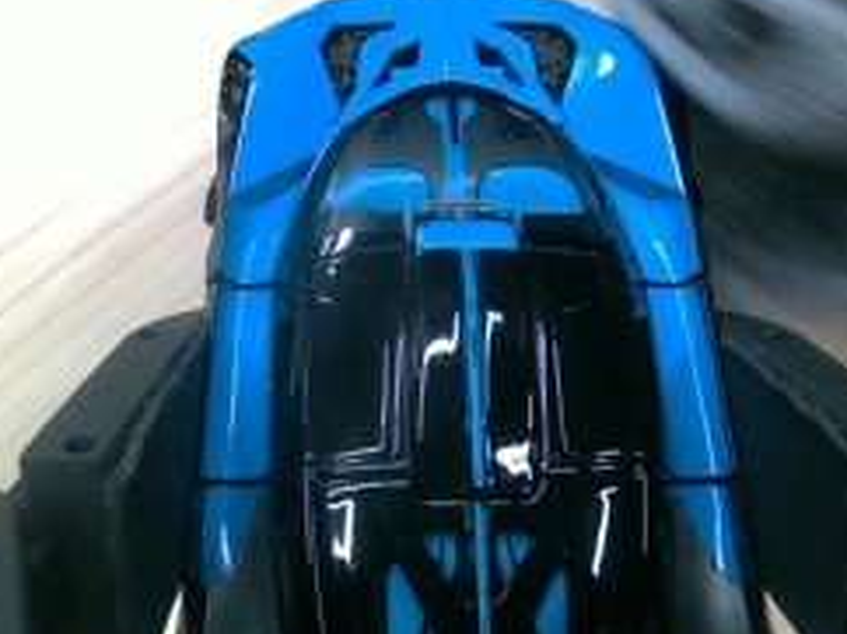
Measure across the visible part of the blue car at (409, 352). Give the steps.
True size ≈ 5.6 cm
Endpoints: (211, 352), (715, 352)
Size in the image = 715 - 211 = 504 px
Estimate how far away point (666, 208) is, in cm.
8.8
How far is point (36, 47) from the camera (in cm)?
21.7
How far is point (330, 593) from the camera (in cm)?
7.4
